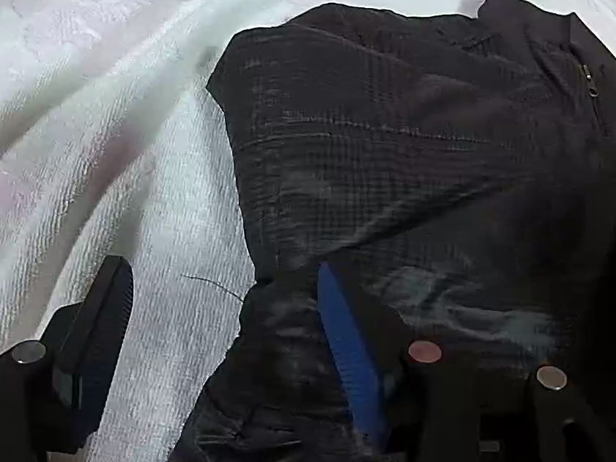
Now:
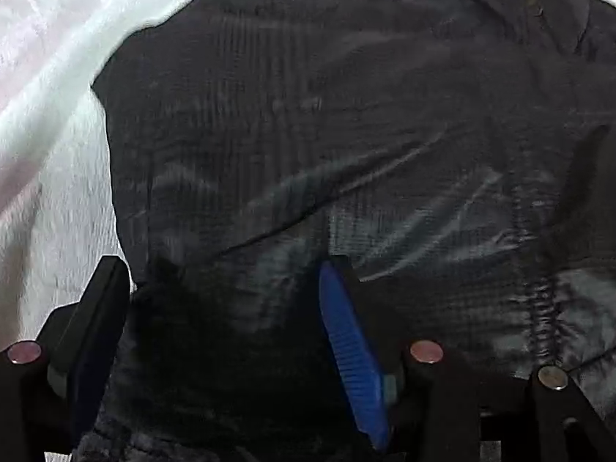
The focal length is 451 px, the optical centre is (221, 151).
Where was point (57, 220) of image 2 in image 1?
[174, 197]
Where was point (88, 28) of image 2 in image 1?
[199, 6]
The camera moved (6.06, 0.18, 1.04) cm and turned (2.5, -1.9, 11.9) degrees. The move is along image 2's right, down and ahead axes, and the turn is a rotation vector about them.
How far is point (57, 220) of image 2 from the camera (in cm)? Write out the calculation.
Same point in image 1: (174, 197)
Lens distortion: too large to triangulate
Depth ≈ 17.9 cm
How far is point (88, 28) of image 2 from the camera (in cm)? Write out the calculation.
Same point in image 1: (199, 6)
Lens distortion: too large to triangulate
Depth ≈ 26.6 cm
